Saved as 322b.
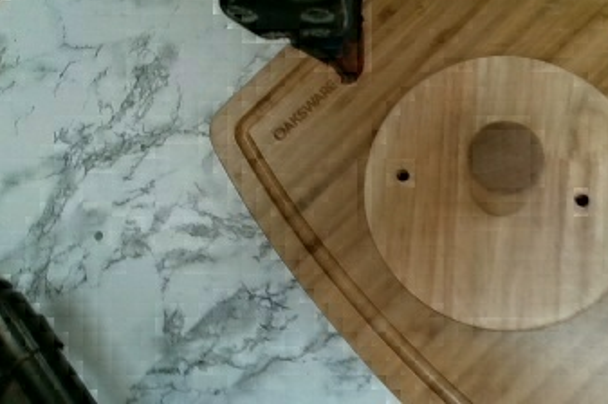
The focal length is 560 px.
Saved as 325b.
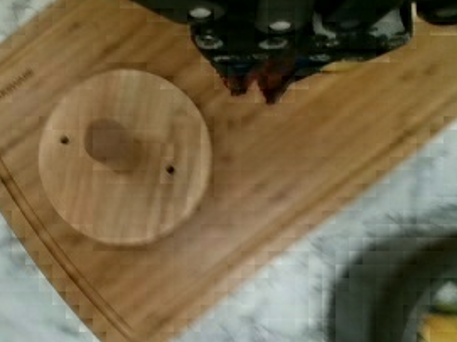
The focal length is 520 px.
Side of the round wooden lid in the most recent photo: left.
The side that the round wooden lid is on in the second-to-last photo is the right.
